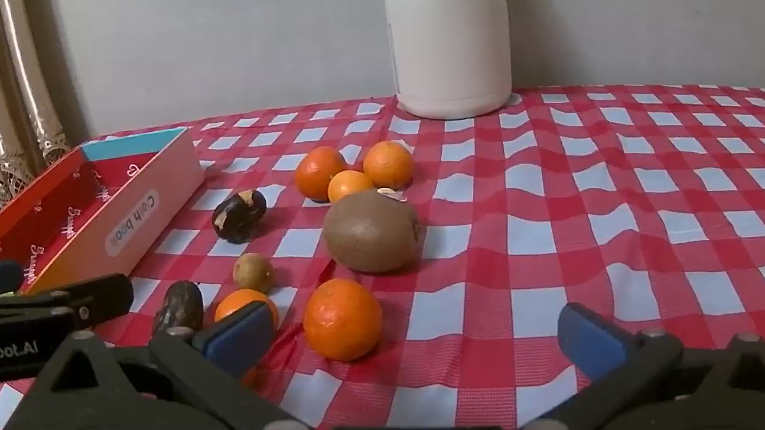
Which is the narrower of the two in the real world, the white thermos jug or the kiwi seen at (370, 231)?
A) the white thermos jug
B) the kiwi
B) the kiwi
which direction in depth does the kiwi travel to get to the white thermos jug: farther from the camera or closer to it?
A) farther
B) closer
A) farther
Moving the white thermos jug toward the kiwi: up or down, as seen in the picture?
A) down
B) up
A) down
